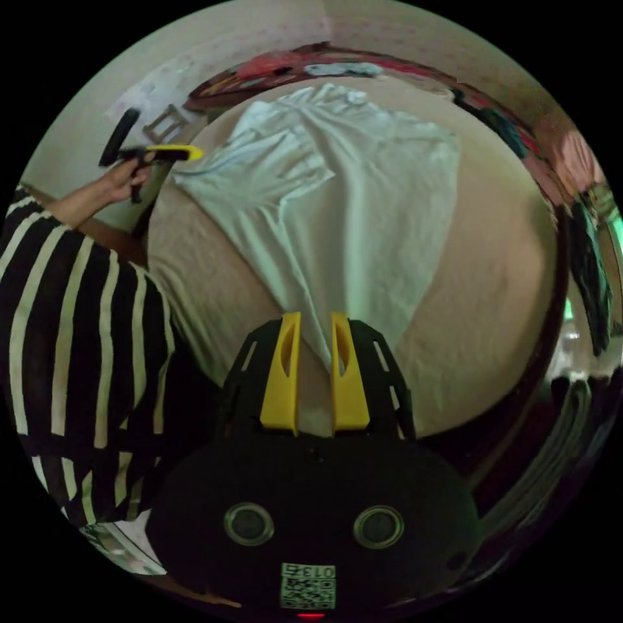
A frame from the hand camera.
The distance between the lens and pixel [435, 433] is 8 inches.
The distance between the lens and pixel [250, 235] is 11 inches.
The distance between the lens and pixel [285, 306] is 10 inches.
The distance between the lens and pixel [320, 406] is 9 inches.
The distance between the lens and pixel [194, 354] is 11 inches.
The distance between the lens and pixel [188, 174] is 12 inches.
